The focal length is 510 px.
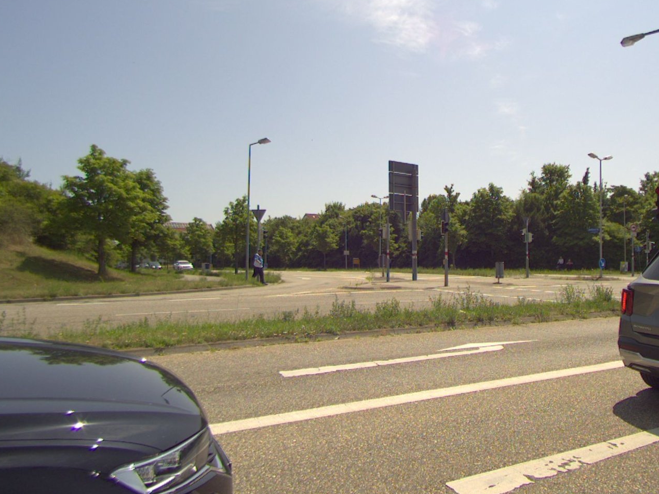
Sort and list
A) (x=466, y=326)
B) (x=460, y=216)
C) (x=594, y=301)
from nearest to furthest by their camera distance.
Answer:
(x=466, y=326), (x=594, y=301), (x=460, y=216)

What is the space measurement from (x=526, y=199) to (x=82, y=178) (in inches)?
1885

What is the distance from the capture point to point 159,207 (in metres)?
40.6

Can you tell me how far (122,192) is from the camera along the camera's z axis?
96.3 ft

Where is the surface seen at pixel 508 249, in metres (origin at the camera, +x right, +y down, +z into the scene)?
(21.41, 0.26, 59.24)

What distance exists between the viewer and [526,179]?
2586 inches

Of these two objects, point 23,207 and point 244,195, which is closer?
point 23,207

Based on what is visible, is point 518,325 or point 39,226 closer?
point 518,325

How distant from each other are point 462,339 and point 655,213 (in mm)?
10115

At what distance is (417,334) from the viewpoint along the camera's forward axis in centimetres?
878

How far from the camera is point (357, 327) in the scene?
29.9 ft

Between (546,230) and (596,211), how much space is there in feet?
25.9

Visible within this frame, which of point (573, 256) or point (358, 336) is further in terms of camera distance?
point (573, 256)

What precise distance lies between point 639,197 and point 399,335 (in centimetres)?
6204

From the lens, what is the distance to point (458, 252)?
6513 cm

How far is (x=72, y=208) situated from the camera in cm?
2934

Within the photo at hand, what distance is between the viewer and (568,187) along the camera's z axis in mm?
55584

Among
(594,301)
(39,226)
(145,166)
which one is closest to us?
(594,301)

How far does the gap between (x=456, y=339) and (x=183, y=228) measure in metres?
49.7

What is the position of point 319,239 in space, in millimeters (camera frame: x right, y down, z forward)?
(-1256, -1014, 75670)

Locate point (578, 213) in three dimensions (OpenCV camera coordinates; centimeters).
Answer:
(2794, -364, 5497)

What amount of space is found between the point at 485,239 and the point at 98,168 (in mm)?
44685

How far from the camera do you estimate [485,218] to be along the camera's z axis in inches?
2341
